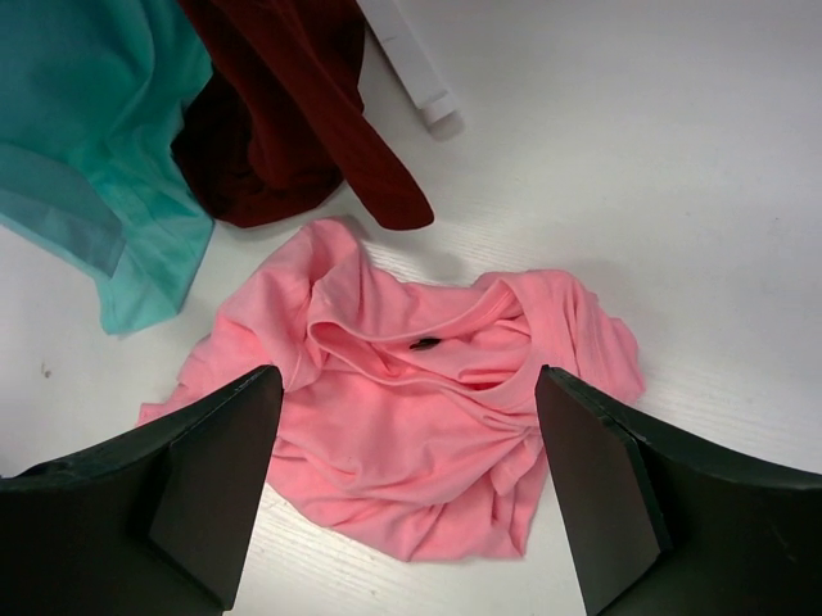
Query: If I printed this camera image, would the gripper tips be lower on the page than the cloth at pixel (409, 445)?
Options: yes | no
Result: no
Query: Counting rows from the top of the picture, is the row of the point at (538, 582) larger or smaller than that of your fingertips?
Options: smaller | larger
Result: larger
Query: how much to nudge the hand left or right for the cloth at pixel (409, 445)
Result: Right 0.1 cm.
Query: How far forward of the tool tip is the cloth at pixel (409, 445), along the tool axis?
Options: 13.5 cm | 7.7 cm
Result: 7.7 cm
